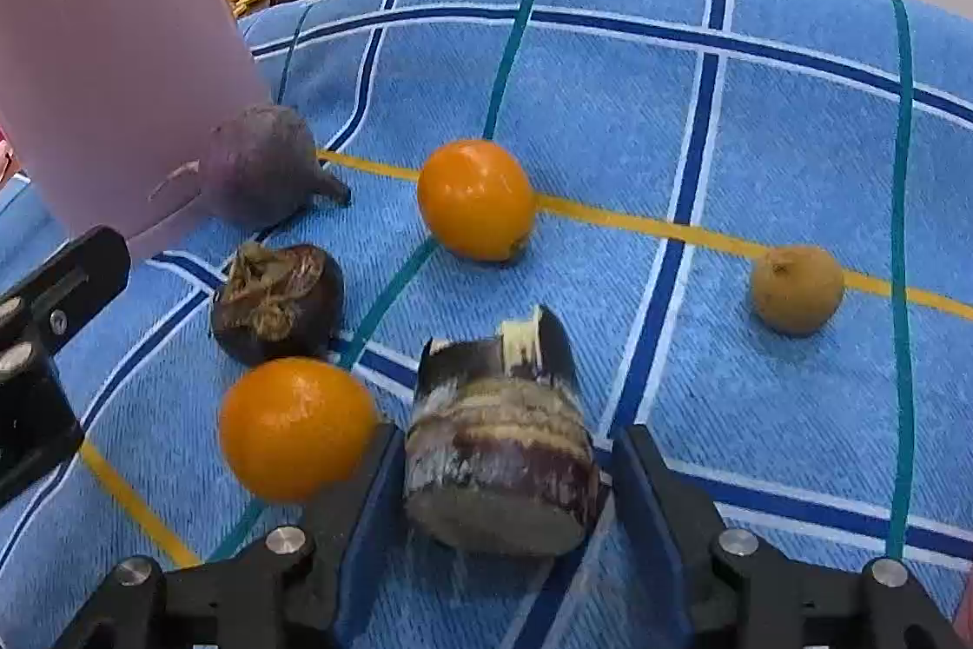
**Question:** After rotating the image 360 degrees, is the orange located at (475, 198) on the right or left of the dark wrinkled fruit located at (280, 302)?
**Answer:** Right.

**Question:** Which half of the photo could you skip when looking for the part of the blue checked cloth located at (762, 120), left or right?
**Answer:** Left.

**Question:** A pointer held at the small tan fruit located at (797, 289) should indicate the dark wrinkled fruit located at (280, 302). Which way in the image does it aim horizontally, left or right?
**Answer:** Left.

